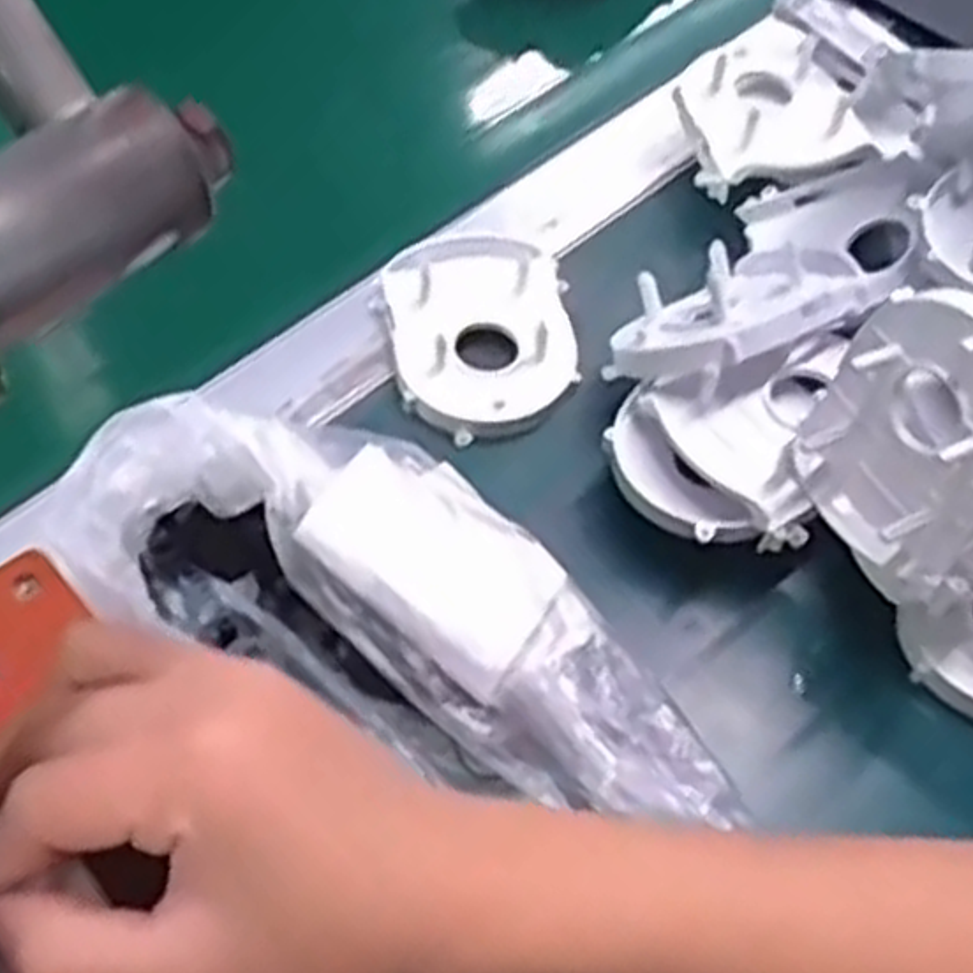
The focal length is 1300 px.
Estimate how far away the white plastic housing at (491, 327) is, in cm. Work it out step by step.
Opposite edges: (467, 234), (467, 446)
Physical size ≈ 7.8 cm
Size in the image = 446 − 234 = 212 px
Depth = focal length × physical size / size in the image = 1300 × 7.8 / 212 = 47.8 cm
